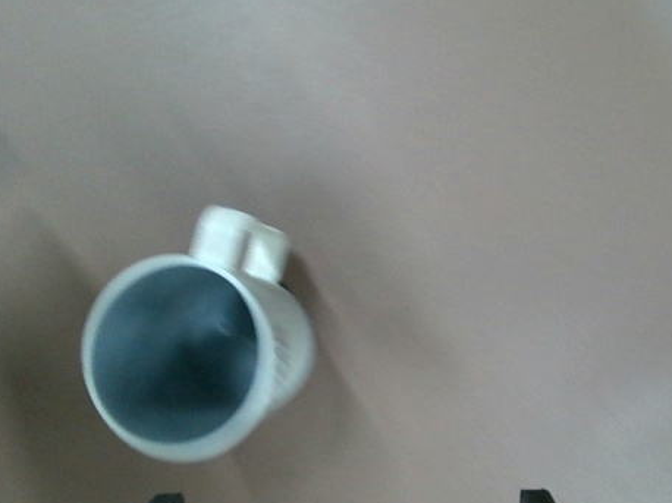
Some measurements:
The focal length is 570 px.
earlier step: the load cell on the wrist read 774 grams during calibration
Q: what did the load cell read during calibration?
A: 774 grams
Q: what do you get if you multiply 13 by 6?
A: 13 times 6 is 78.
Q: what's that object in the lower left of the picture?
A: a white mug
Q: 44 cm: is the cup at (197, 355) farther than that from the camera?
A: no
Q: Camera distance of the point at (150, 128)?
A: 35.6 cm
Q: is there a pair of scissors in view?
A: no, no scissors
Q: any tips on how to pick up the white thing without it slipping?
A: grip the handle or rim firmly
